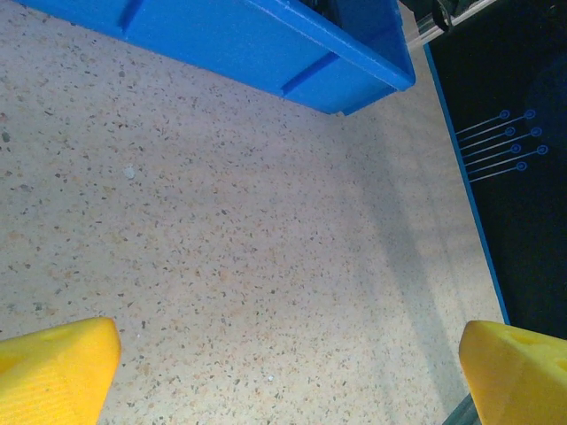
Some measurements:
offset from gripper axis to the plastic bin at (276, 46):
1.1 cm left, then 6.6 cm up
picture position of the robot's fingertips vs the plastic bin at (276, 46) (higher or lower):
lower
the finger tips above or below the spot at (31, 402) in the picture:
above
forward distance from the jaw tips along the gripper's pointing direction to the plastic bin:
22.4 cm
